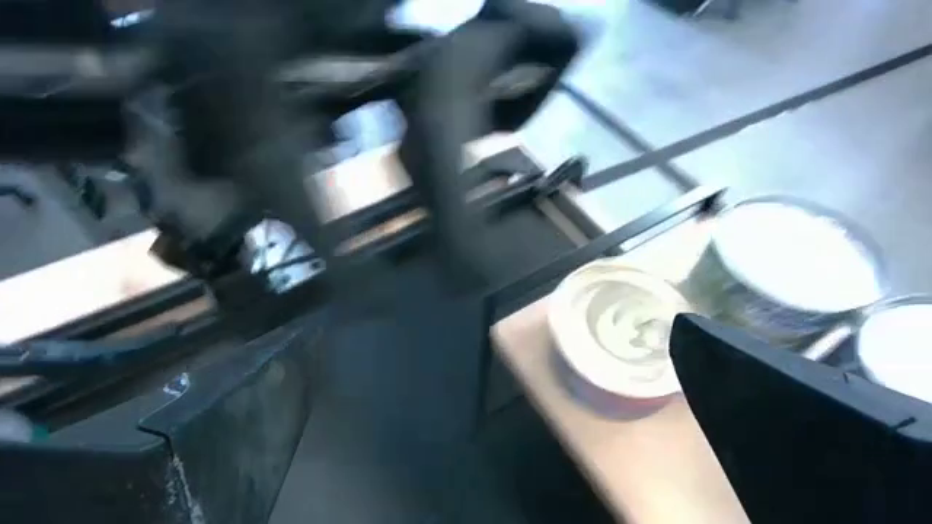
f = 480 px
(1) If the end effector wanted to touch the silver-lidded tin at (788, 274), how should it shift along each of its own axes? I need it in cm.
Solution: Move the gripper 17.2 cm to the right, 4.5 cm down and 15.2 cm forward.
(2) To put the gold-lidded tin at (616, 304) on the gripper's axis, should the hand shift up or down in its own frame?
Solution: For pointing at the gold-lidded tin at (616, 304), the required vertical shift in the end effector's frame is down.
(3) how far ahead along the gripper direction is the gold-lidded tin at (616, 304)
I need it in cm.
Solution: Approx. 16.1 cm.
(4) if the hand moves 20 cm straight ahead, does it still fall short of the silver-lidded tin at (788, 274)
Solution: Nope
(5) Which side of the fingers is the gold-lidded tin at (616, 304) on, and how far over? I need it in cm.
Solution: Close to 7.9 cm to the right.
